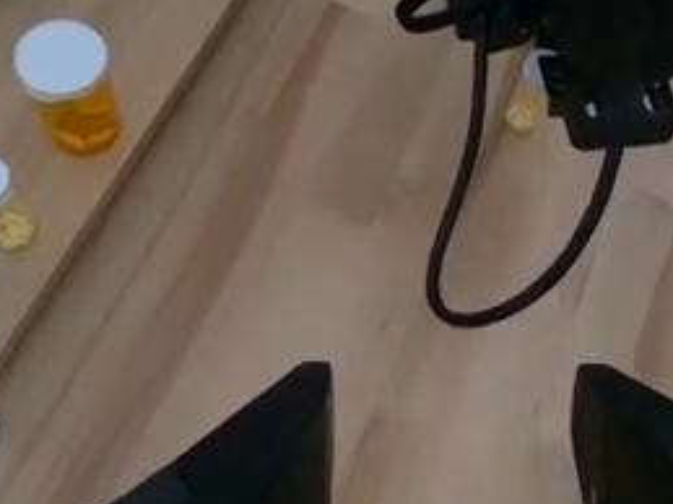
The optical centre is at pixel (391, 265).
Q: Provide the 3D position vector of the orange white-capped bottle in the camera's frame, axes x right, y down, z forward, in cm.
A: (-16.4, -10.9, 42.1)
